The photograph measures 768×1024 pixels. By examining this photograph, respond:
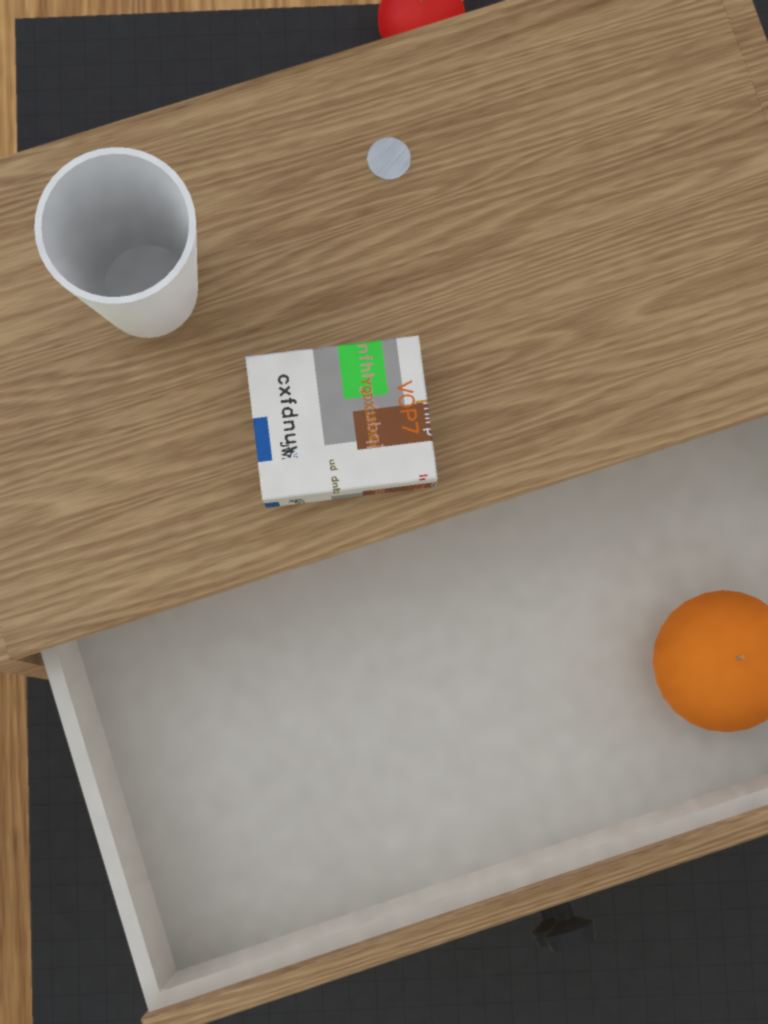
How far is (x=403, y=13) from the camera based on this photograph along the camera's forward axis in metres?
1.433

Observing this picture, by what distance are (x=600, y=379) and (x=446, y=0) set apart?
2.219 ft

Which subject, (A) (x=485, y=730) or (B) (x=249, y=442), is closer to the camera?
(B) (x=249, y=442)

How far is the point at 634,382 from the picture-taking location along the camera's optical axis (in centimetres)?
86.9

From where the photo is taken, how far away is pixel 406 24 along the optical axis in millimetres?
1434

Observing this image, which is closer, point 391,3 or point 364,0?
point 391,3

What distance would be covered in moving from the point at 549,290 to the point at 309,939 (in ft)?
1.168

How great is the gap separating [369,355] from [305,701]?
0.221 m

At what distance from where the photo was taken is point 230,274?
876mm

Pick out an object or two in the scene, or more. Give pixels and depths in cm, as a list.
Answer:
- cup (122, 239): 85.9 cm

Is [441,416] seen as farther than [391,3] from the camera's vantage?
No

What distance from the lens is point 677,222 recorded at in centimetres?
88.0

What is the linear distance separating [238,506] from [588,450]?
180 mm

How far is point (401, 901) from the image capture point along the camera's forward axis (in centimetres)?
91.4

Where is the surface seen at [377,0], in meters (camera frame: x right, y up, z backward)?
(-0.008, 0.657, -2.187)

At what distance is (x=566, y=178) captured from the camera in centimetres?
88.3

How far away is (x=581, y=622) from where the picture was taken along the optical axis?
96.3 cm

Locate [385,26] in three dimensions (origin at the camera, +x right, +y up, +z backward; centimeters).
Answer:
(0.1, 41.3, -144.8)
